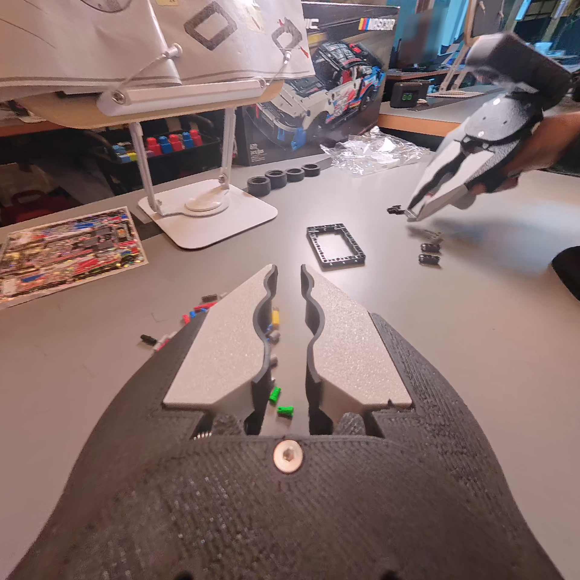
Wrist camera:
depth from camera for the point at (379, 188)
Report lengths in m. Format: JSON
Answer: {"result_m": 0.474}
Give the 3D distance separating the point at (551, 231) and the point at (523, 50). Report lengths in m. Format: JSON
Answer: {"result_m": 0.240}
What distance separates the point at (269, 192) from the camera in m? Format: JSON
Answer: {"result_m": 0.461}
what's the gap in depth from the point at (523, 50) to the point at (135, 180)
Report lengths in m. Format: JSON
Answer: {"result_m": 0.577}
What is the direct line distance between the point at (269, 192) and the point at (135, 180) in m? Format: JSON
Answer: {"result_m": 0.612}
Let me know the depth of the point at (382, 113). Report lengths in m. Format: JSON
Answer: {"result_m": 0.697}
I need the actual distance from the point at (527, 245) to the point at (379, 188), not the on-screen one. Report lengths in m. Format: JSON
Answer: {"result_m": 0.249}
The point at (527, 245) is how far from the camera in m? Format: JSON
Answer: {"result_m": 0.324}
